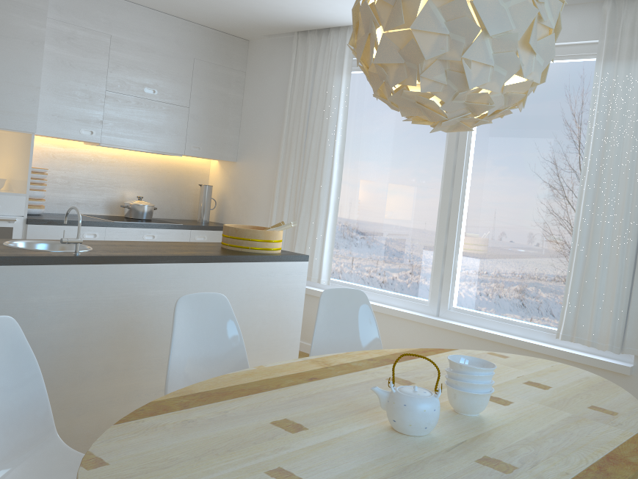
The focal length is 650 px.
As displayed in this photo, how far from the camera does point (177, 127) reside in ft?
18.4

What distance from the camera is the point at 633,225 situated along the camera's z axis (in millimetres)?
3674

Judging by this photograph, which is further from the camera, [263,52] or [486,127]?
[263,52]

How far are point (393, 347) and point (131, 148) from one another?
2.66 m

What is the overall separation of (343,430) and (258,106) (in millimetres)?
4591

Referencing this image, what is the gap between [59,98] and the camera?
482 cm

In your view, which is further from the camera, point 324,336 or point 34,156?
point 34,156

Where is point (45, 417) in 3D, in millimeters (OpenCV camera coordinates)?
(-839, 546, 2038)

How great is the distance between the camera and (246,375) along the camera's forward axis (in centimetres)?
218

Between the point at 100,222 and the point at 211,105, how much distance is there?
1.55 m

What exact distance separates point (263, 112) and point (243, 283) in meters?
2.62

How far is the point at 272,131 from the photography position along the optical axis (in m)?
5.83

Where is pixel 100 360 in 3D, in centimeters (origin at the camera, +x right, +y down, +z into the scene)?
(-103, 57, 312)

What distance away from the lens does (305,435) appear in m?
1.71

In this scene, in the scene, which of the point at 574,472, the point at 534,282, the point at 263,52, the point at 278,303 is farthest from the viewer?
the point at 263,52

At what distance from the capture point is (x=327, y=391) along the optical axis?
2.09 metres

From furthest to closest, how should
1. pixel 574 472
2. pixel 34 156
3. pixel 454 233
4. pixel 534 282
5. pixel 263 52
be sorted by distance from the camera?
pixel 263 52 → pixel 34 156 → pixel 454 233 → pixel 534 282 → pixel 574 472

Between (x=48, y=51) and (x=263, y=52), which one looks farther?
(x=263, y=52)

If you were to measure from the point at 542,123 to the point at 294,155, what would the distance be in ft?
7.02

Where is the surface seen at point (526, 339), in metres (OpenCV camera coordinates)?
(1.34, 0.65, 4.22)

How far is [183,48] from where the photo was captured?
5.55 metres

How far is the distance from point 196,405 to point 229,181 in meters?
4.52

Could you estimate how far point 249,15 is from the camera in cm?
517
